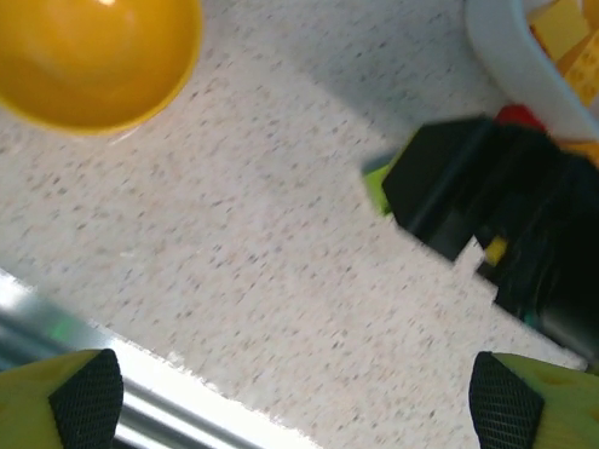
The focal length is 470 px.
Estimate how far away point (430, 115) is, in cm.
33.4
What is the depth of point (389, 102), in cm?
32.5
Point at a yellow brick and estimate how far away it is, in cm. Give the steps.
Position in the image: (559, 27)
Edge pixels: (548, 5), (570, 49)
Size in the image = sqrt((570 - 548)**2 + (49 - 5)**2) = 49 px
Real size ~ 3.4 cm
Distance = focal length * real size / size in the image = 470 * 3.4 / 49 = 32.6 cm
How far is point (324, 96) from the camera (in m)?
0.312
